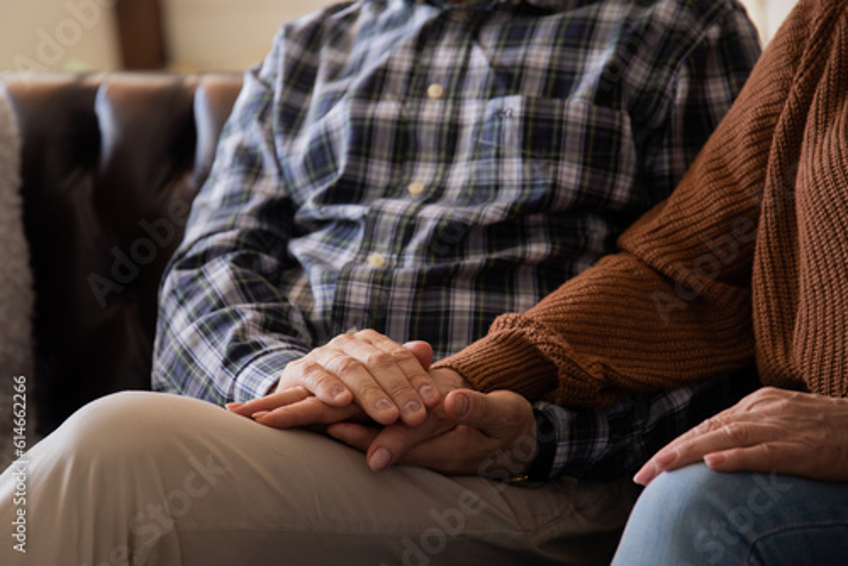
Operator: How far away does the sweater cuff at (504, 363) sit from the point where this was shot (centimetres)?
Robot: roughly 108.2 cm
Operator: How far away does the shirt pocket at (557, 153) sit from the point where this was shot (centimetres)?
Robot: roughly 123.3 cm
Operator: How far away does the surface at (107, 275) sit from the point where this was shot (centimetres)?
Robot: roughly 139.7 cm
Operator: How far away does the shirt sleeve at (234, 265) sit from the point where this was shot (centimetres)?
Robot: roughly 126.7 cm
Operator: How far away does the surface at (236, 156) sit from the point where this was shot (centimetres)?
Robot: roughly 133.8 cm
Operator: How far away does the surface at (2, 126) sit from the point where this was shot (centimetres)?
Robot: roughly 140.3 cm
